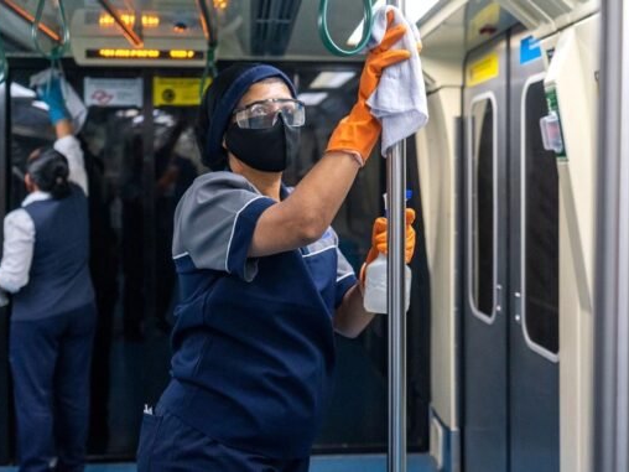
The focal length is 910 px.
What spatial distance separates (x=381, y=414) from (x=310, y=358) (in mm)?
3215

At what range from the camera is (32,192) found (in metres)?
4.50

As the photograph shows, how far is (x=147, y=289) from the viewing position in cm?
505

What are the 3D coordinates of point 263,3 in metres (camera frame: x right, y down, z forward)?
(-0.21, -0.95, 3.72)

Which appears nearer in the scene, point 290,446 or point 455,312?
point 290,446

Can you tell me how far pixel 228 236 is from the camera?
185 cm

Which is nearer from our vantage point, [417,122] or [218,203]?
[417,122]

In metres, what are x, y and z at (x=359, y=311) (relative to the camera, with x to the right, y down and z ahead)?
(0.11, 0.18, 2.15)

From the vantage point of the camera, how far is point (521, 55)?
11.6ft

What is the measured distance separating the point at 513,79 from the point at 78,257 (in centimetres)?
226

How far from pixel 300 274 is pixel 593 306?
0.81 m

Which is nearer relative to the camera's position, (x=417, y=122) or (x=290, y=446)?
(x=417, y=122)

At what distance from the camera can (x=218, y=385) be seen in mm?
1971

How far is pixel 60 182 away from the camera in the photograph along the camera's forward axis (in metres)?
4.36

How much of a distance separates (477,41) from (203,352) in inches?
101

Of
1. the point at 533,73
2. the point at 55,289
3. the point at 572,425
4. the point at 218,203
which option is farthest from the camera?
the point at 55,289

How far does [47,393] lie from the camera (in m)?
4.48

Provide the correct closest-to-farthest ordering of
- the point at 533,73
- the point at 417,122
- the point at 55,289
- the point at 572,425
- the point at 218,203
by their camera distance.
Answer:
the point at 417,122 → the point at 218,203 → the point at 572,425 → the point at 533,73 → the point at 55,289

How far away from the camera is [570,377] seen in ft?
9.16

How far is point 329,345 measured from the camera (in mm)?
2049

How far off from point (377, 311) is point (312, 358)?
1.22ft

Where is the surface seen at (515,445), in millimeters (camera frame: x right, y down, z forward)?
(843, 877, 3776)

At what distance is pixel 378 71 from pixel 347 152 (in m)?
0.19
